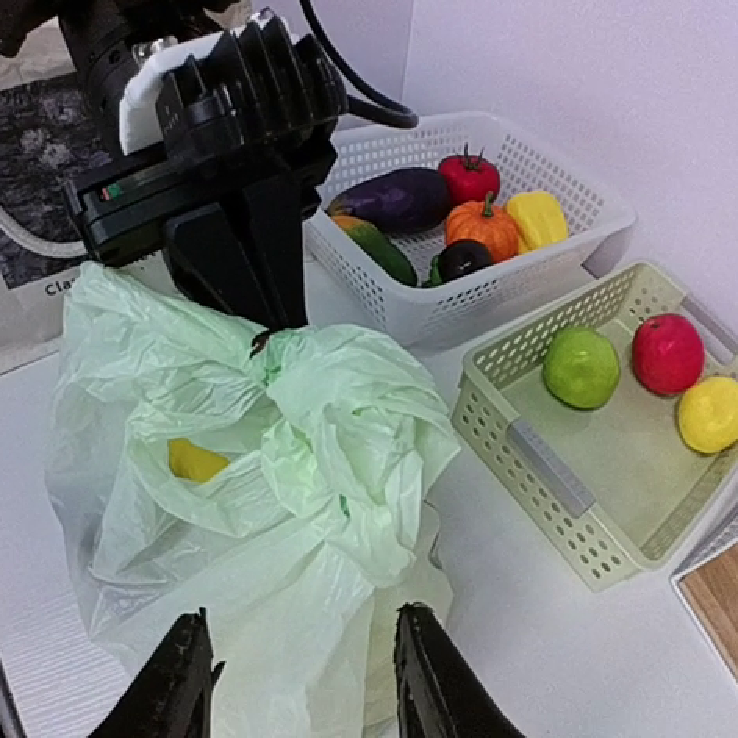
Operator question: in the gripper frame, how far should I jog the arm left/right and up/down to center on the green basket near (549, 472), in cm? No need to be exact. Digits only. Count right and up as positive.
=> [17, -12]
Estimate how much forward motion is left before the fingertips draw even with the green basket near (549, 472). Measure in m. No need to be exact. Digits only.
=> 0.20
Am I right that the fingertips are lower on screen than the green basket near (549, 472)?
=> yes
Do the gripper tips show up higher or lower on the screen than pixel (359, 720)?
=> higher
